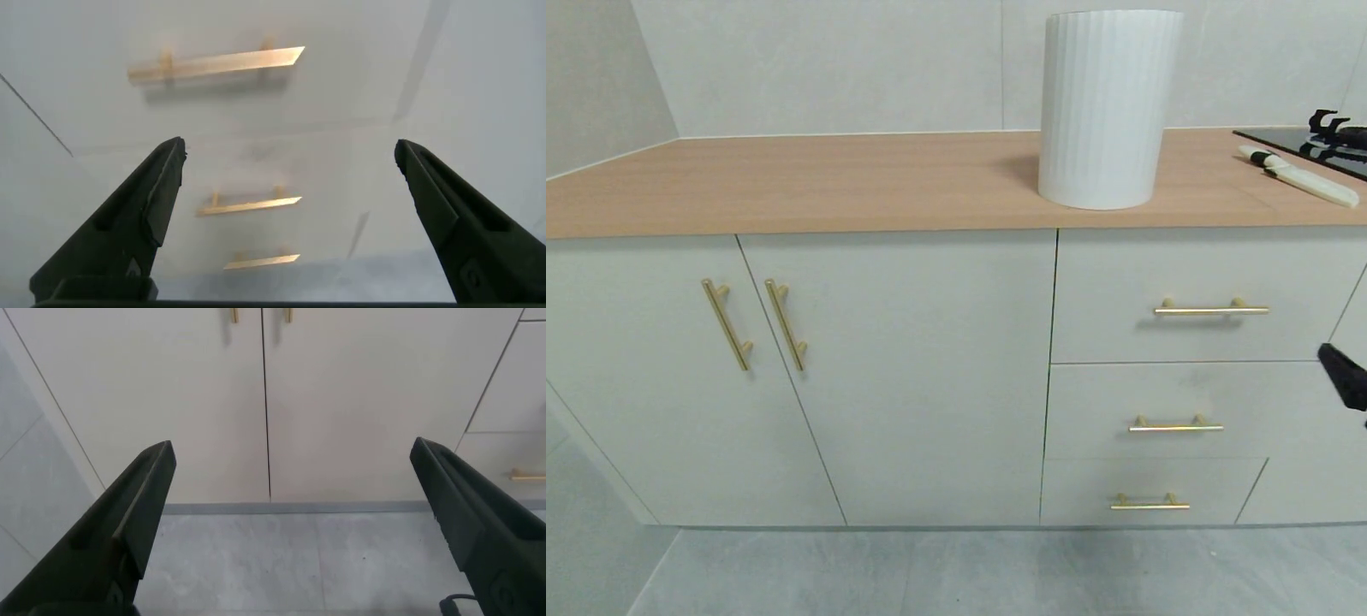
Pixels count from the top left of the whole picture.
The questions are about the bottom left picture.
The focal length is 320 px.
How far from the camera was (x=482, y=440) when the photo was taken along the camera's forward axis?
2.105 ft

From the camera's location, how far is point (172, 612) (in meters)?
0.732

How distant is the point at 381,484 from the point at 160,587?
58.2 centimetres

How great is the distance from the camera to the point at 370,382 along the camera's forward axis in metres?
0.549

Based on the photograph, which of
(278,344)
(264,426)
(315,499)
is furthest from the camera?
(315,499)

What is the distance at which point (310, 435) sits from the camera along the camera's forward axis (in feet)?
2.086

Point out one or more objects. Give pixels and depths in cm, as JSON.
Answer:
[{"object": "cabinet doors", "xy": [352, 381], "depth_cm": 54.9}]

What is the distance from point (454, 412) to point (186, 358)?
488mm

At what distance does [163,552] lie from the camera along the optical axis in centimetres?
84.3

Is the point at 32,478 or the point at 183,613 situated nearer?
the point at 32,478

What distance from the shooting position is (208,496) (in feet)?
2.523

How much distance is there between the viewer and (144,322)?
18.87 inches

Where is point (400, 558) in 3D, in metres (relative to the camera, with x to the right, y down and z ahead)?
(0.317, 0.239, 0.795)

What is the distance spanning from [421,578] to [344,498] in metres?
0.260

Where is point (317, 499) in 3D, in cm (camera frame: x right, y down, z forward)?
(10.8, 9.2, 78.0)

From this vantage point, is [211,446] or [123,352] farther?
[211,446]

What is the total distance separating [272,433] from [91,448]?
15.03 inches

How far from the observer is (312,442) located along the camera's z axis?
2.128ft
